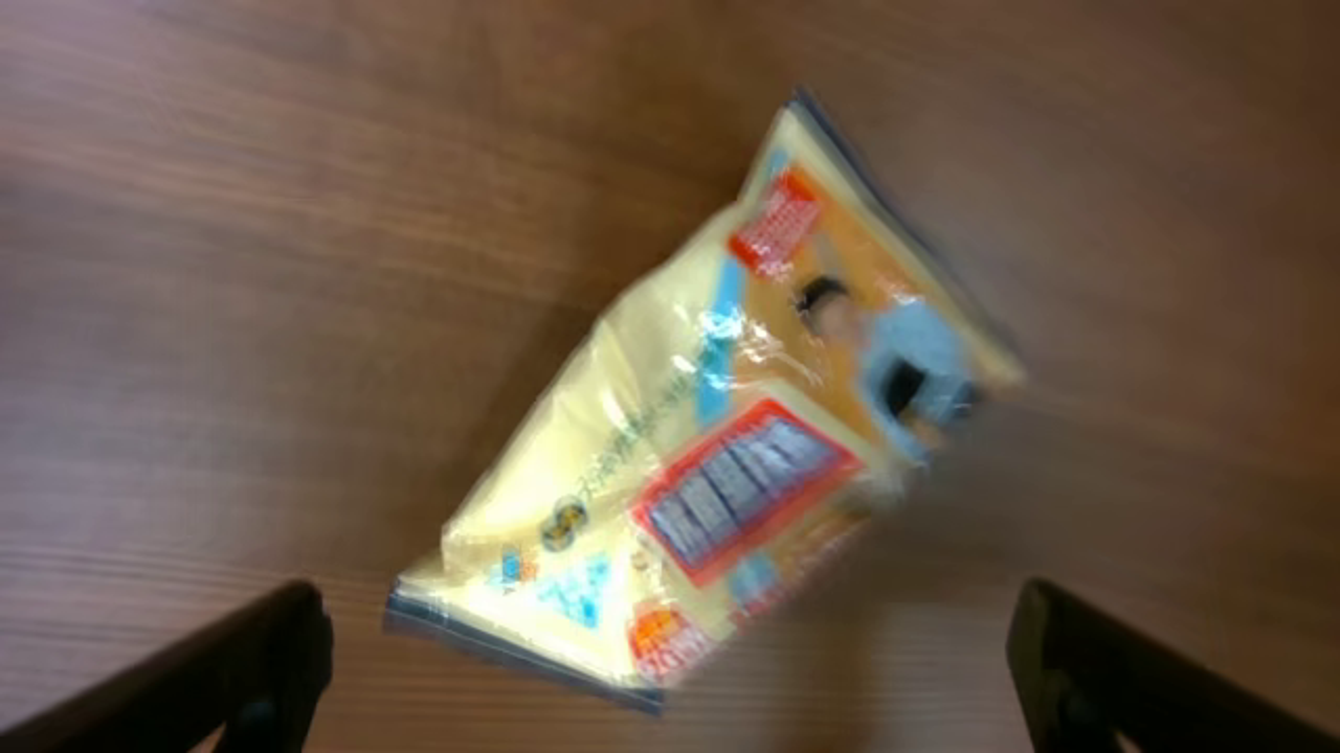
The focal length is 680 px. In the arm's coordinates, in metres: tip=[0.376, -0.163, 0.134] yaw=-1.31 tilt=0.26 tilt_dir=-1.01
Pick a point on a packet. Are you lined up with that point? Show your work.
Packet: pixel (769, 383)
Where the gripper would land: (558, 319)
Offset right in the image ≈ 0.056 m
Offset up in the image ≈ -0.008 m
Image right, in the arm's axes = (cos(yaw), sin(yaw)) = (cos(-1.31), sin(-1.31)) = (0.258, -0.966)
Image up, in the arm's axes = (-sin(yaw), cos(yaw)) = (0.966, 0.258)
Move = offset right × image right + offset up × image up = 0.056 × (0.258, -0.966) + (-0.008) × (0.966, 0.258) = (0.007, -0.056) m
New position = tip + move = (0.376, -0.163) + (0.007, -0.056) = (0.383, -0.219) m
Length of the move = √(0.007² + (-0.056)²) = 0.056 m
Lined up (within 0.02 m)? 0.056 ≥ 0.02, so no
